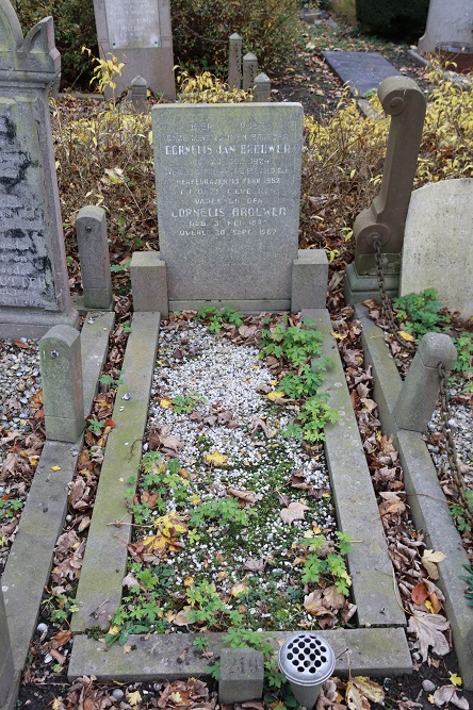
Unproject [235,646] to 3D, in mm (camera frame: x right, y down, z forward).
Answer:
(-3, 1418, 3301)

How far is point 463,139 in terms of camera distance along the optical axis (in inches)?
301

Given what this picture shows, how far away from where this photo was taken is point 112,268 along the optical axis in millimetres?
6359

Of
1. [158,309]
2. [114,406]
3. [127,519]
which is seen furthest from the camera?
[158,309]

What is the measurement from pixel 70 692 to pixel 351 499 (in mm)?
1895

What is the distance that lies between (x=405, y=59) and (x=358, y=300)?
436 inches

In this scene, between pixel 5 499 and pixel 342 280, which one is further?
pixel 342 280

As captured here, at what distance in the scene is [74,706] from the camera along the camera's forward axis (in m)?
3.18

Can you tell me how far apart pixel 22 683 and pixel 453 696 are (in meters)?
2.08

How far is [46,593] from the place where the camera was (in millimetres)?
3654

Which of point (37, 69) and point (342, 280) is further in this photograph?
point (342, 280)

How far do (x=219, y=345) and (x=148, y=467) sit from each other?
1.59m

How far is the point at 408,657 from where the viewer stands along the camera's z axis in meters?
3.36

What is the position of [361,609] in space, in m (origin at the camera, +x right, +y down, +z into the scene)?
(0.66, 1.34, 3.57)

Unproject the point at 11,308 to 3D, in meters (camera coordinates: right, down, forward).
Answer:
(-1.80, -0.37, 5.42)

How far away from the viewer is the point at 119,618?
3.46 metres

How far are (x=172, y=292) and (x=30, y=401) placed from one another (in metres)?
1.67

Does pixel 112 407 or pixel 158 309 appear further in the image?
pixel 158 309

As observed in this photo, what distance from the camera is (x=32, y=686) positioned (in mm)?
3271

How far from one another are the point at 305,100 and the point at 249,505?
31.9 ft

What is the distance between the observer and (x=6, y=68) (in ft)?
14.5

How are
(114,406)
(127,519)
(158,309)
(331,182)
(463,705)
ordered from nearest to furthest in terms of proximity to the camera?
(463,705) → (127,519) → (114,406) → (158,309) → (331,182)

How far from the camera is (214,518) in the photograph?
4.12 m
